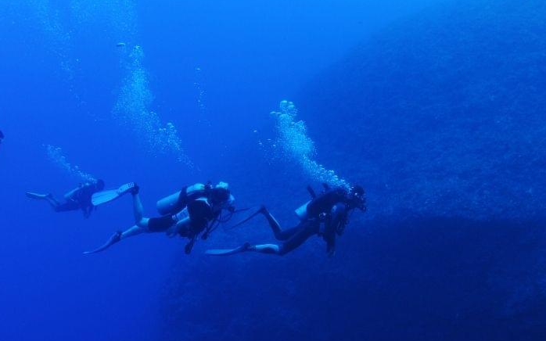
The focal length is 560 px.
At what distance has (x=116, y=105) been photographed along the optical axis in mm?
57950

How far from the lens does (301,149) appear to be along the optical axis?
20.2 meters

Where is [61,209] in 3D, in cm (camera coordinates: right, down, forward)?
(-670, 130, 1774)

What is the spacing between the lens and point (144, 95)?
58.7 m

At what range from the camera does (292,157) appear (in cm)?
2084

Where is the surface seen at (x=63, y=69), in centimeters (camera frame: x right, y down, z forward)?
(-2091, -986, 5765)

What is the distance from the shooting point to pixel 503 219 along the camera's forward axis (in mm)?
11868

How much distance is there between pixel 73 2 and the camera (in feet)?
229

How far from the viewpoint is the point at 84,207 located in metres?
17.1

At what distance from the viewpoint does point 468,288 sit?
473 inches

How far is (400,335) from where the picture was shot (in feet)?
42.0

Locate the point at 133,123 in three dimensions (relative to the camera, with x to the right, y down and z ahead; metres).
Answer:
(-13.99, -4.52, 57.02)
